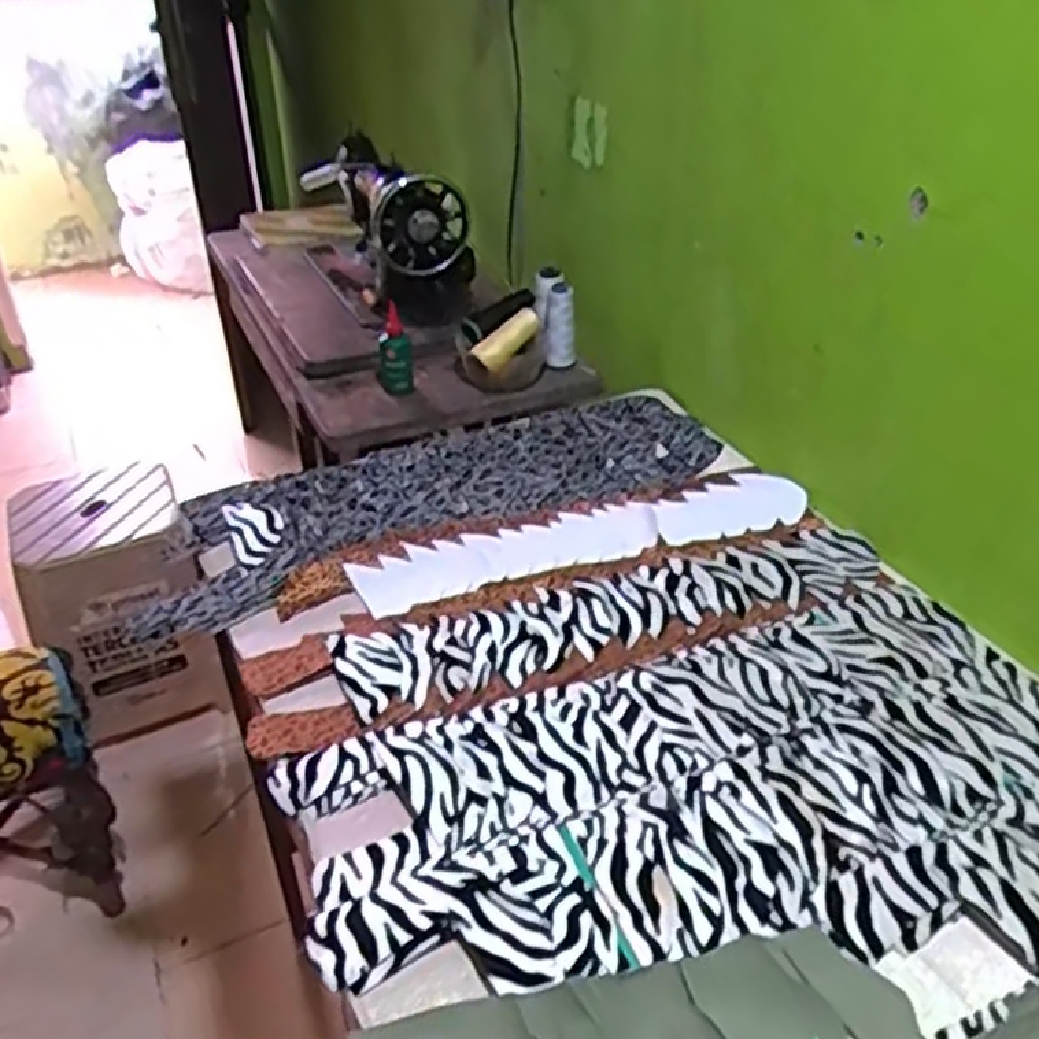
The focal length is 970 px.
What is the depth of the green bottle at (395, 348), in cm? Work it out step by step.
Edge pixels: (391, 300), (395, 396)
Real size ≈ 12.7 cm
Size in pixels = √((395 - 391)² + (396 - 300)²) = 96 px
Distance from the camera = focal length · real size / size in pixels = 970 · 12.7 / 96 = 128.3 cm
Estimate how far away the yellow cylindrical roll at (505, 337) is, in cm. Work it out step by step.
Edge pixels: (479, 363), (538, 317)
Real size ≈ 10.0 cm
Size in pixels = √((538 - 479)² + (363 - 317)²) = 75 px
Distance from the camera = focal length · real size / size in pixels = 970 · 10.0 / 75 = 129.3 cm
